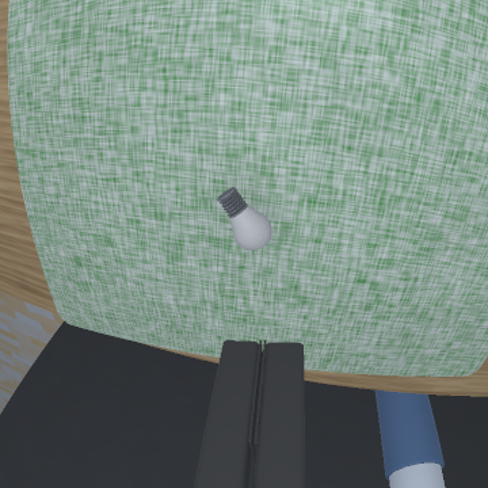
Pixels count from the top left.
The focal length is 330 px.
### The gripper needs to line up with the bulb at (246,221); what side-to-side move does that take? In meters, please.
0.018 m left or so.

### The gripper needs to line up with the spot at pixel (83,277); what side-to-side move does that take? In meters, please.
0.176 m left or so.

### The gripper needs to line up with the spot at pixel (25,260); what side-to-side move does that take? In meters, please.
0.252 m left or so.

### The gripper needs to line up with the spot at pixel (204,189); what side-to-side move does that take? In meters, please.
0.049 m left or so.

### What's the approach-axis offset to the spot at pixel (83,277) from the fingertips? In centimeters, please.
12.0 cm forward.

